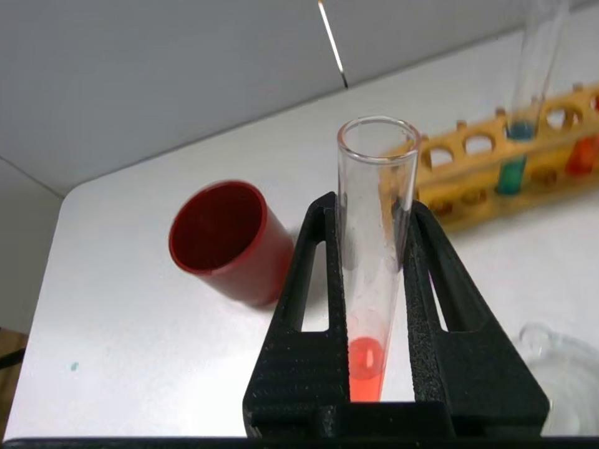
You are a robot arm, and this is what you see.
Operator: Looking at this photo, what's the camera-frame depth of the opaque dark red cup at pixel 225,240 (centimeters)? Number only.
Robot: 37.3
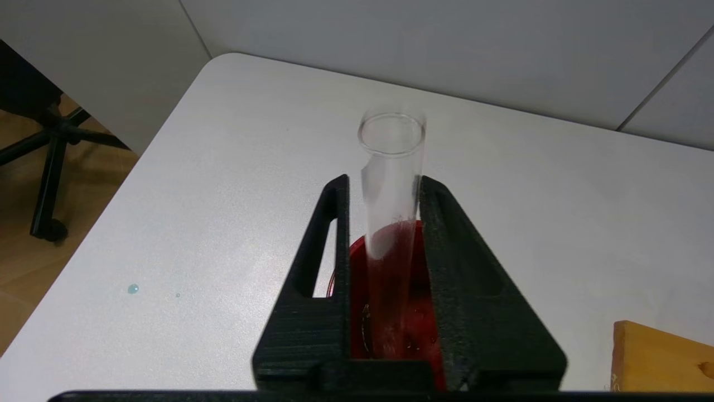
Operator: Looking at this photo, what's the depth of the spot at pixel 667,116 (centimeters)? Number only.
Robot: 27.5
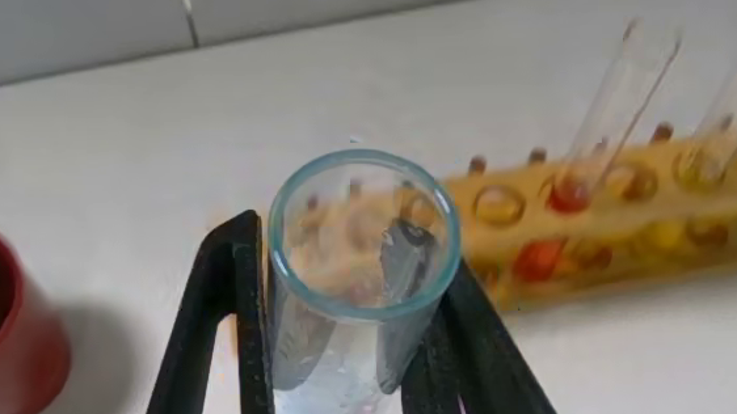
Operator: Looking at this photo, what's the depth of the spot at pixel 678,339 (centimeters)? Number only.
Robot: 45.4
